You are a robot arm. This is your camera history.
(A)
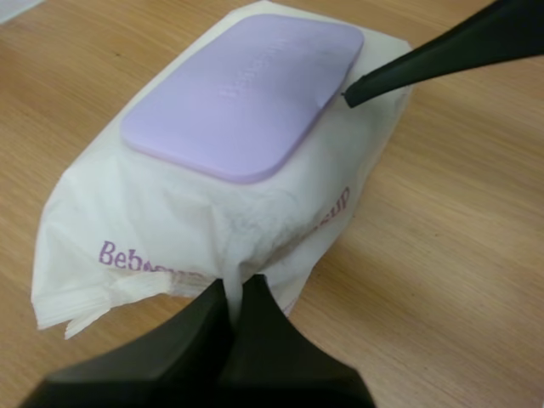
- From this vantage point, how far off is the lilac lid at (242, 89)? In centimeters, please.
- ~14.7 centimetres.
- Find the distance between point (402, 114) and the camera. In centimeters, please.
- ~25.3 centimetres.
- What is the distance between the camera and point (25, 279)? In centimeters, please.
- ~18.8 centimetres.
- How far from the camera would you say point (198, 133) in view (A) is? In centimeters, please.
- ~13.4 centimetres.
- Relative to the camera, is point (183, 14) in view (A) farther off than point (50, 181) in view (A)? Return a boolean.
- True
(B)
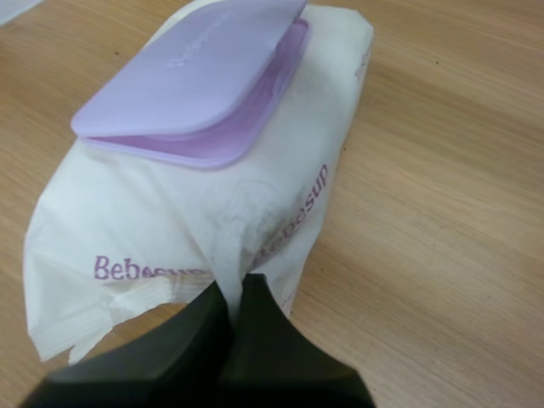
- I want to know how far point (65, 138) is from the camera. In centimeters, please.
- ~23.8 centimetres.
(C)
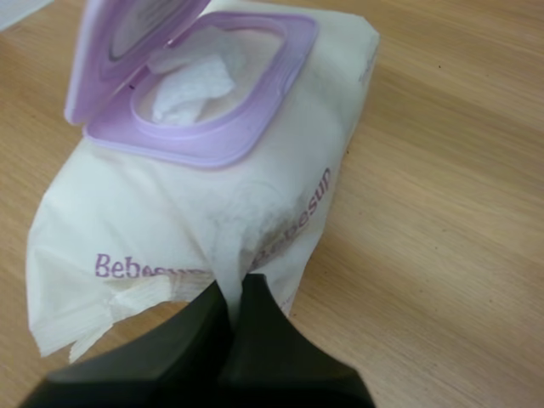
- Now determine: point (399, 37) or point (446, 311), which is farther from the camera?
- Point (399, 37).
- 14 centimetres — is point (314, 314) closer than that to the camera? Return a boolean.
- False
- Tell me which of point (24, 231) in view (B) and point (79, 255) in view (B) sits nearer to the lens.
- Point (79, 255) in view (B).
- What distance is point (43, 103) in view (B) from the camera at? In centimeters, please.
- ~25.6 centimetres.
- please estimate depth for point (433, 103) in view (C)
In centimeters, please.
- ~25.3 centimetres.
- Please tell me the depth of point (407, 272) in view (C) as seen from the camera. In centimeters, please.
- ~19.1 centimetres.
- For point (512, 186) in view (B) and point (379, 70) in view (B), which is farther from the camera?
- Point (379, 70) in view (B).
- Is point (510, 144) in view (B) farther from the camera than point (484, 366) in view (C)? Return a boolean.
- True
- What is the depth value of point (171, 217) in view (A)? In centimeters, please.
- ~13.0 centimetres.
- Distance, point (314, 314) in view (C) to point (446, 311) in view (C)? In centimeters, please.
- ~7.3 centimetres.
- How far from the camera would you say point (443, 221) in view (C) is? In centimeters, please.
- ~20.6 centimetres.
